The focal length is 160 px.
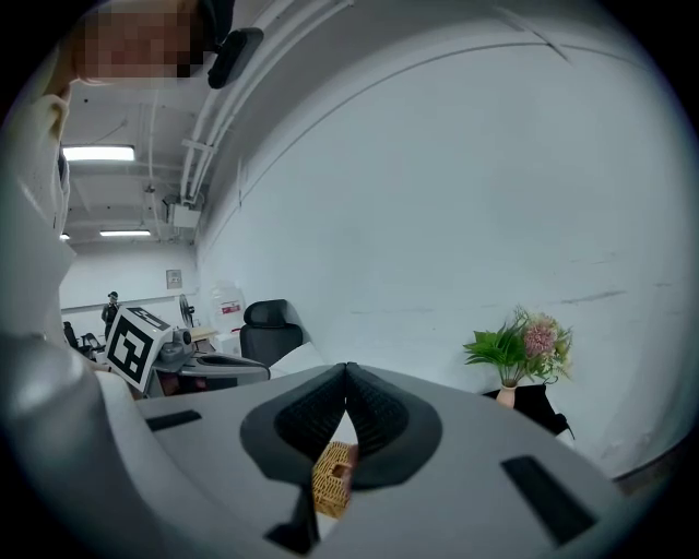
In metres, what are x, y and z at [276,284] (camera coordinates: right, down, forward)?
(-0.460, 0.015, 1.003)

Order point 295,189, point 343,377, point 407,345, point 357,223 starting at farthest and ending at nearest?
point 295,189, point 357,223, point 407,345, point 343,377

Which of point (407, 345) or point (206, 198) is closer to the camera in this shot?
point (407, 345)

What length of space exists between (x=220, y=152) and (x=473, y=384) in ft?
11.32

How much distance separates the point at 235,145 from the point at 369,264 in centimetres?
240.6

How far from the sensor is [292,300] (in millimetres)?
917

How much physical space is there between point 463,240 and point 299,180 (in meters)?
0.87

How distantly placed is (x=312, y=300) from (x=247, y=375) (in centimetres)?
66.2

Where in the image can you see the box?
(333, 476)

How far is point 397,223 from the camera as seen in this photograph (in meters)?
0.54

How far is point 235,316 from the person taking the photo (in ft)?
4.21

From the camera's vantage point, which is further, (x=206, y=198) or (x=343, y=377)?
(x=206, y=198)

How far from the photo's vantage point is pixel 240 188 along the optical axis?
1.35m

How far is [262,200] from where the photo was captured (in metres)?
1.08

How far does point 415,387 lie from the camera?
2.77 inches

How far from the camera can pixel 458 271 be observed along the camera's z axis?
0.44m

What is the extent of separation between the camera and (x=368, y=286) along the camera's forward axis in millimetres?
625

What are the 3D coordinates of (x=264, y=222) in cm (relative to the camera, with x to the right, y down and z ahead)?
(-60.0, -42.9, 106.7)
